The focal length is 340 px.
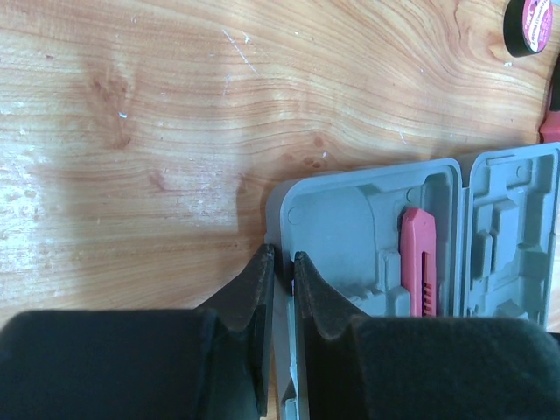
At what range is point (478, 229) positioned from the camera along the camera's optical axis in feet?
0.740

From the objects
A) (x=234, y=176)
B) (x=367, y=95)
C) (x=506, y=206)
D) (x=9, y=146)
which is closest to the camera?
(x=9, y=146)

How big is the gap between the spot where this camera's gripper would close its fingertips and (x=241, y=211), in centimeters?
2.7

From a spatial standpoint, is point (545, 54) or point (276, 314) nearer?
point (276, 314)

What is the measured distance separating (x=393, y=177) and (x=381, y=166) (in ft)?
0.035

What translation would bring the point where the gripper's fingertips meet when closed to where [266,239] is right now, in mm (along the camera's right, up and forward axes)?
(-8, 7, 2)

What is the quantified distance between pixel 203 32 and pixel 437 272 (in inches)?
7.12

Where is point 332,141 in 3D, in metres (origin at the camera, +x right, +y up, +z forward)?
(0.024, 0.036, 0.172)

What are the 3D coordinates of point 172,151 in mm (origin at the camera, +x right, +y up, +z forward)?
(-44, 24, 133)

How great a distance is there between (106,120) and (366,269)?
14.2 cm

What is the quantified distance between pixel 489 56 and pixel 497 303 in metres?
0.185

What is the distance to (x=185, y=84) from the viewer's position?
0.431ft

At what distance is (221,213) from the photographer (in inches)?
5.78

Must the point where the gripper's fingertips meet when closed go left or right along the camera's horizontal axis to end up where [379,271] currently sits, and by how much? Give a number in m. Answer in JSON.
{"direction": "right", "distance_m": 0.053}

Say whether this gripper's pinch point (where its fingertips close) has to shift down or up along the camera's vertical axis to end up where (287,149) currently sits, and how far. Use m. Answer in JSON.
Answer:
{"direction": "up", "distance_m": 0.048}

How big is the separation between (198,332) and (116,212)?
106mm

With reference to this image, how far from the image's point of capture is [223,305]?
8.3 centimetres

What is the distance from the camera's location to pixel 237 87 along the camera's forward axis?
14.2 cm

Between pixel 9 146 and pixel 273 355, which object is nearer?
pixel 9 146

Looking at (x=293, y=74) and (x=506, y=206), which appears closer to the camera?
(x=293, y=74)

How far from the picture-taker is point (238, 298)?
0.088 metres

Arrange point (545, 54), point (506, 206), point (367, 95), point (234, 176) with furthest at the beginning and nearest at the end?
1. point (545, 54)
2. point (506, 206)
3. point (367, 95)
4. point (234, 176)

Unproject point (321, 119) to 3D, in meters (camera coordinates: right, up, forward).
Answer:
(0.018, 0.046, 0.167)

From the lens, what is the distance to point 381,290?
0.629 feet

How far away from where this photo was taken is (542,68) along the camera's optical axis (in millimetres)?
270

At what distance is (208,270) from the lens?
0.484 feet
